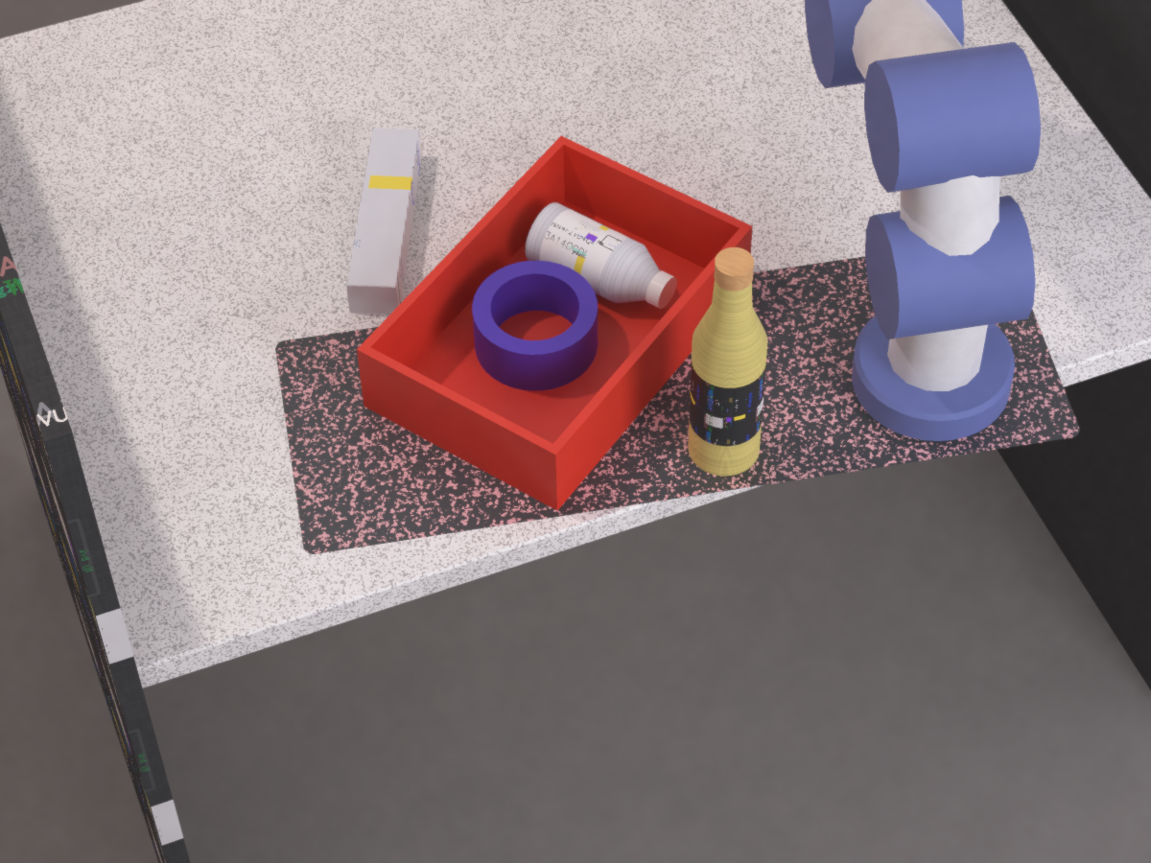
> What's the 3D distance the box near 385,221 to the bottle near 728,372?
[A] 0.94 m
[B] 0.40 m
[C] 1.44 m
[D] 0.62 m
B
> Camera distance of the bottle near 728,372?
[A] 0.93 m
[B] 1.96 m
B
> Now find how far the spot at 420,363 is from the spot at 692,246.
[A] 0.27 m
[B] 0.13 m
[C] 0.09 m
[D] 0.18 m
A
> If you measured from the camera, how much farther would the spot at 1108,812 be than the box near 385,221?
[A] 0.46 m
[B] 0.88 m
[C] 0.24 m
A
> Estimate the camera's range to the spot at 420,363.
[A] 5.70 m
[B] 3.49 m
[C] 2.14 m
C
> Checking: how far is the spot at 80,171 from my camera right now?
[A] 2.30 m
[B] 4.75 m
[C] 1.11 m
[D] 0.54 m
A
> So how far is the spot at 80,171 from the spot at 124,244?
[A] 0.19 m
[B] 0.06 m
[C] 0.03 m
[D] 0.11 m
D
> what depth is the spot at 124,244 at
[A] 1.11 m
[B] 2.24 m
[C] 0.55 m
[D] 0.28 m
B
